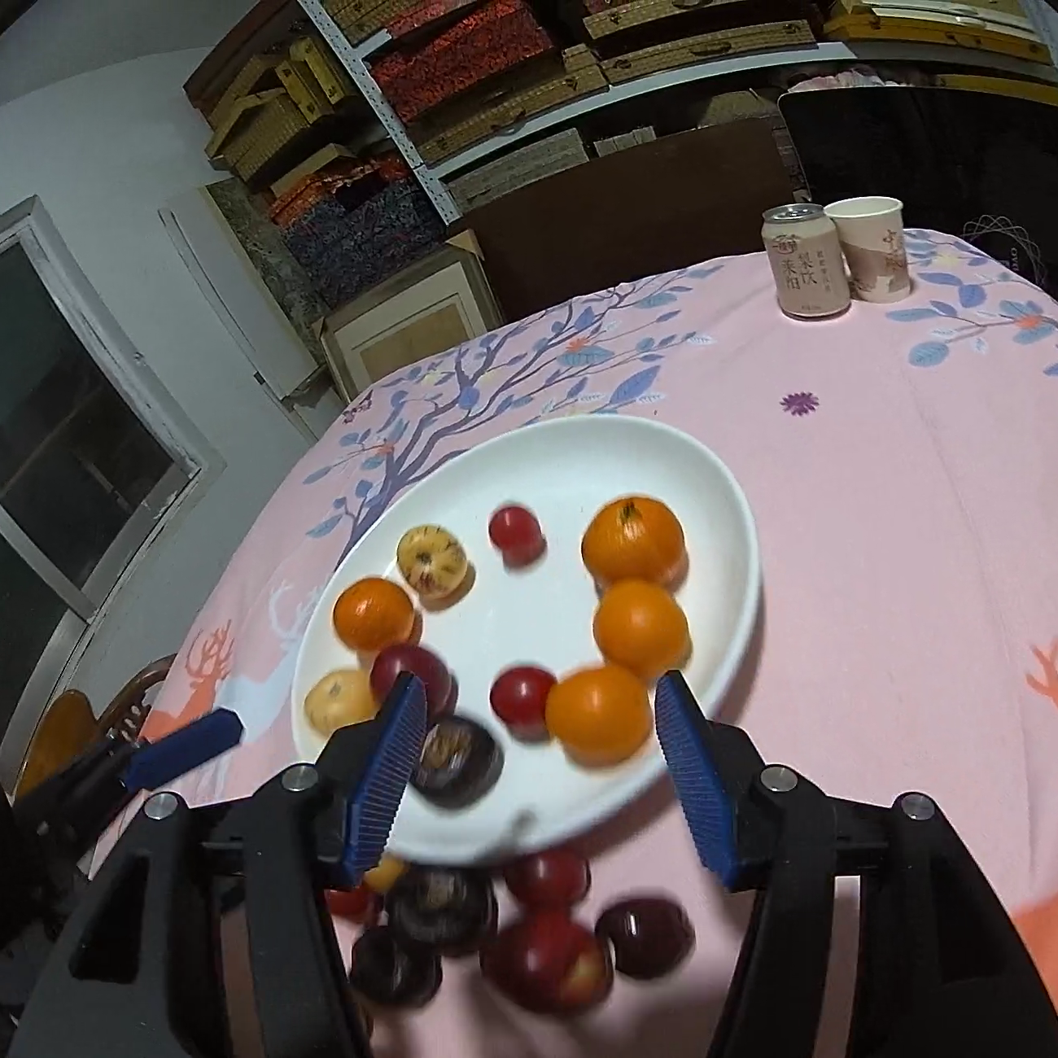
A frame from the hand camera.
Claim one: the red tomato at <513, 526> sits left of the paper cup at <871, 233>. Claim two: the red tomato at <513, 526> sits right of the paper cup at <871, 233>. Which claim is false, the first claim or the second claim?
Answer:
The second claim.
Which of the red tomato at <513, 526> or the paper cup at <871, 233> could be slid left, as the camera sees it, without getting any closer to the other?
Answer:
The red tomato.
